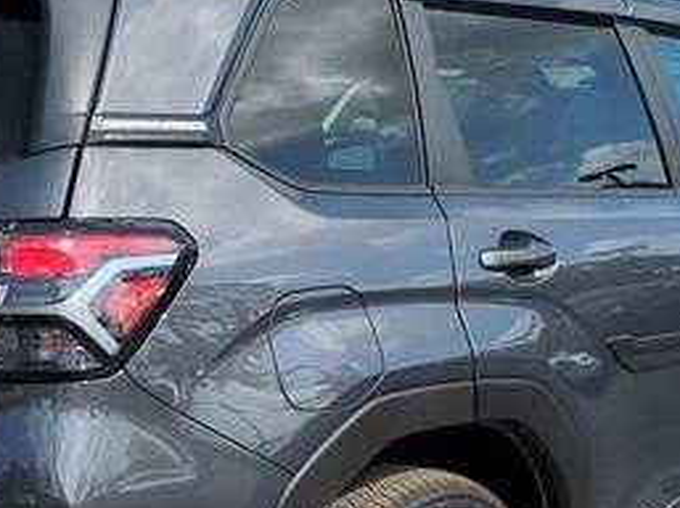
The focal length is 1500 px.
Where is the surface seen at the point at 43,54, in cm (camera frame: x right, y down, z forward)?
(-51, -34, 260)

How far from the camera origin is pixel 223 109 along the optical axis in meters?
2.76

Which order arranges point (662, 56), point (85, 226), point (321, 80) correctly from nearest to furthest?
point (85, 226), point (321, 80), point (662, 56)

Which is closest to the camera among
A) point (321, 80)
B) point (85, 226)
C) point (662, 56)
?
point (85, 226)

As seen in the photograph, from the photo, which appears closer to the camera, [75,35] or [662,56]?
[75,35]

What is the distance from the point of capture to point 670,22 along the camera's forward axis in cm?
402

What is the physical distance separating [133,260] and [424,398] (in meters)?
0.71

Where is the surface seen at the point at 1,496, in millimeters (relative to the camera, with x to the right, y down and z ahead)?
(-547, 391, 2385)

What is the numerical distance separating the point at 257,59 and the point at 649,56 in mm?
1391

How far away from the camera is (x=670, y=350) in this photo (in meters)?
3.61

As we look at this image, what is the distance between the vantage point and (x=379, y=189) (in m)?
3.01

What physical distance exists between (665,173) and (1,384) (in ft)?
6.59

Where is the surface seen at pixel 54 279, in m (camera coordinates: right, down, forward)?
(-0.46, 0.04, 2.41)

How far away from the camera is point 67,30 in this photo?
8.60ft

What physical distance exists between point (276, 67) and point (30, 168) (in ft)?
2.01

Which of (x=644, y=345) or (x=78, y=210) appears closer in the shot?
(x=78, y=210)

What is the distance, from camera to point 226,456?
2.57 meters

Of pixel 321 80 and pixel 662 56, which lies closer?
pixel 321 80

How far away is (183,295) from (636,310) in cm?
134

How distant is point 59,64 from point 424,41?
38.0 inches

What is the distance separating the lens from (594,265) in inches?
134

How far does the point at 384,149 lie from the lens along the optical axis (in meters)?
3.10

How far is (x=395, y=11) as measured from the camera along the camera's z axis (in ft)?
10.6
